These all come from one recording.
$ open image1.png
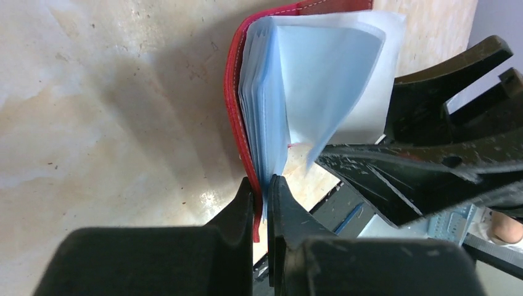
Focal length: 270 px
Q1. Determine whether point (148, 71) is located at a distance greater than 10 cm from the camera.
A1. Yes.

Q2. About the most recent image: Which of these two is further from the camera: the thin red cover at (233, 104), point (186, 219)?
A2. Point (186, 219).

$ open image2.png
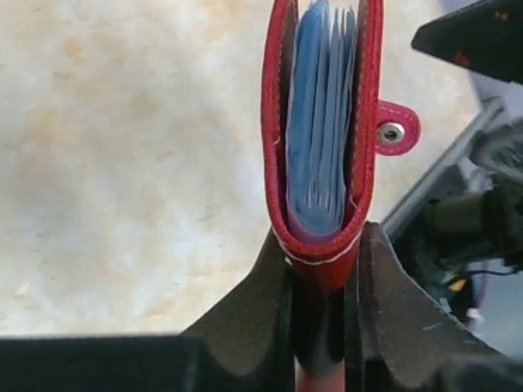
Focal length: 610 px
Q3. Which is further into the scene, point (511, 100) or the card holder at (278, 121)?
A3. Point (511, 100).

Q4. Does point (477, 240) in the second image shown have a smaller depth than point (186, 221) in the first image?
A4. No.

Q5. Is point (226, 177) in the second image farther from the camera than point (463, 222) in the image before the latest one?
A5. No.

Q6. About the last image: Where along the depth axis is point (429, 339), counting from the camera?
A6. 8.1 cm.

